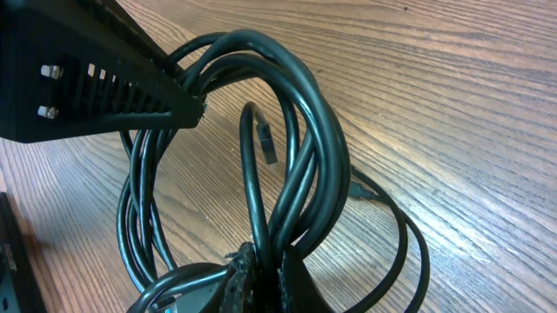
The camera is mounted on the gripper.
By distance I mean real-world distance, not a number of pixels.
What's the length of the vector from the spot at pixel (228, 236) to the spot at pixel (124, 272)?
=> 5.1 inches
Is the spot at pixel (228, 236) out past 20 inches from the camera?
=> Nope
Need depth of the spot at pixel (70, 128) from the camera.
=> 4.9 inches
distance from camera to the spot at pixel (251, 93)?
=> 12.4 inches
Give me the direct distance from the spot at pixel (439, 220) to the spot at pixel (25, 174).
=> 22.1 inches
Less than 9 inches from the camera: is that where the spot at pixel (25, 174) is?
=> Nope
